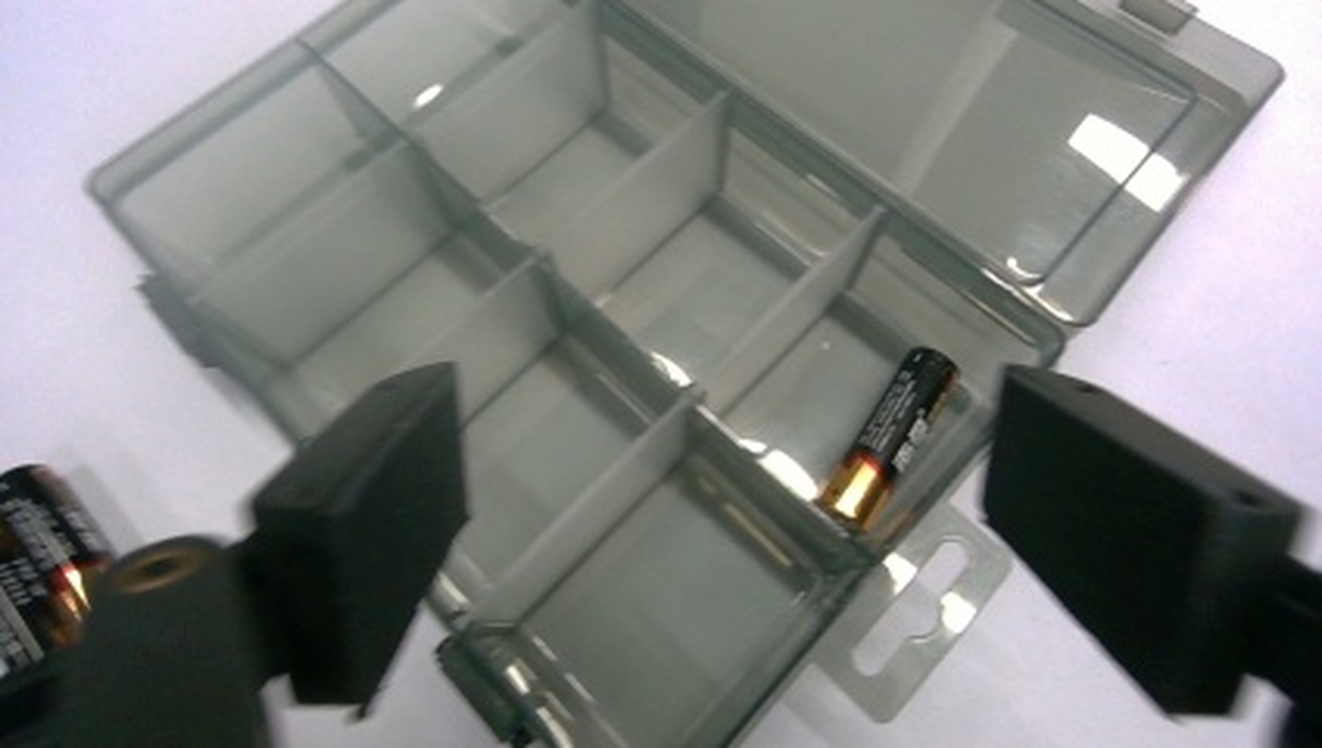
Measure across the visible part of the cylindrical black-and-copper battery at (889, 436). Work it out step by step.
Actual size ~ 1.2 cm
Opposite edges: (868, 424), (913, 451)
Size in the image = sqrt((913 - 868)**2 + (451 - 424)**2) = 52 px
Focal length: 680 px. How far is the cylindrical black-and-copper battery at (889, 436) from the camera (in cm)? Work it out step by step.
Depth = focal length * actual size / size in the image = 680 * 1.2 / 52 = 15.7 cm
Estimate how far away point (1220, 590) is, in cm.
6.0
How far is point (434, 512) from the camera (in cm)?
8.6
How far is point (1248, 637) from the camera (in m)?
0.062
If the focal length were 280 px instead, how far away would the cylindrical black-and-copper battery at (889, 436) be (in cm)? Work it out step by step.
Depth = focal length * actual size / size in the image = 280 * 1.2 / 52 = 6.5 cm
